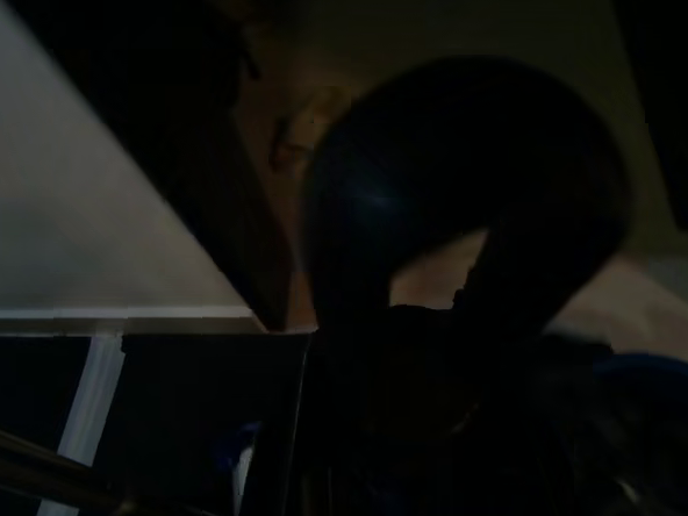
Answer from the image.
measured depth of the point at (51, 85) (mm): 404
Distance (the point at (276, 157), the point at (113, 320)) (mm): 442
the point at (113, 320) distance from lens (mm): 867
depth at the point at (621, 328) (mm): 764
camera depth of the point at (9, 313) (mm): 903
